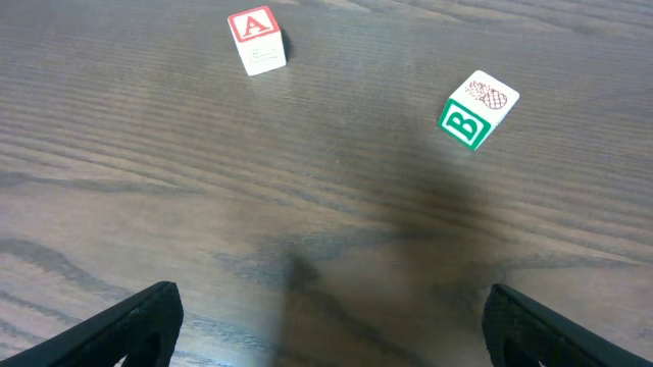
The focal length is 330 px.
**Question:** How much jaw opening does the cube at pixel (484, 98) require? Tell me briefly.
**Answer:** 3.1 centimetres

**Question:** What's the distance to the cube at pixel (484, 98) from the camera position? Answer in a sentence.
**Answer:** That's 19.2 centimetres.

